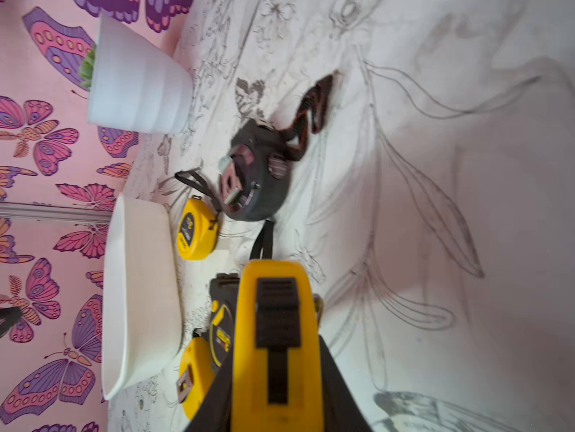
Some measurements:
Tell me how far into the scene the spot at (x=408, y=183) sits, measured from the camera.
I'd say 123 mm.
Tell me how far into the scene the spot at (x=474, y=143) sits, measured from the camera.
I'd say 105 mm.
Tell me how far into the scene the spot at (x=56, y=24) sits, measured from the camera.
I'd say 391 mm.
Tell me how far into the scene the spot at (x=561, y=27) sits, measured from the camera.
I'd say 89 mm.
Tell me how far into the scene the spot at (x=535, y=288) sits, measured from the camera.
I'd say 89 mm.
